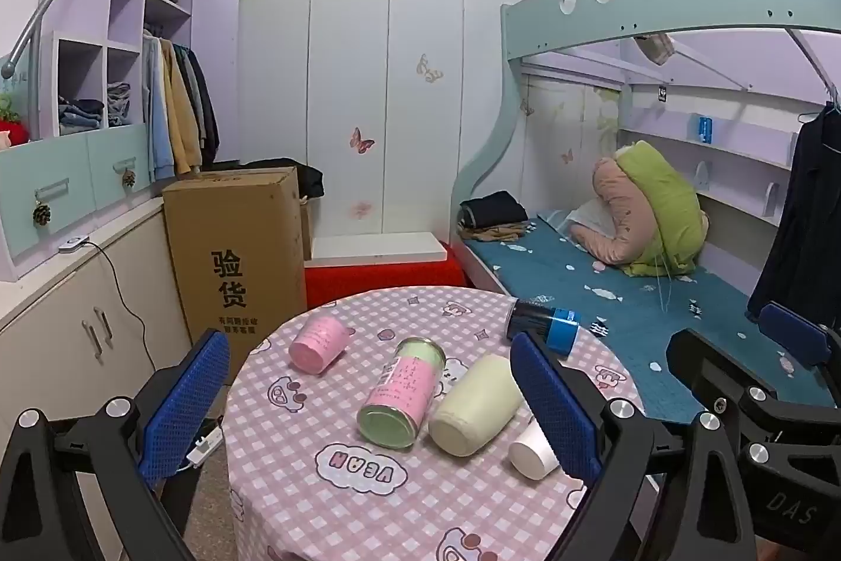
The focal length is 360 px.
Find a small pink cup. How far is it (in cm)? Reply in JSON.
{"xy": [322, 339], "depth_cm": 47.0}
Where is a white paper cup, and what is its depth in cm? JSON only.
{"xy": [531, 453], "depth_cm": 27.6}
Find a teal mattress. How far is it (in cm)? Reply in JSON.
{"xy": [541, 267], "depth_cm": 143.5}
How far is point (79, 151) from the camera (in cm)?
75.8
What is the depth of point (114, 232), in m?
0.853
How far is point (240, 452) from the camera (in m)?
0.329
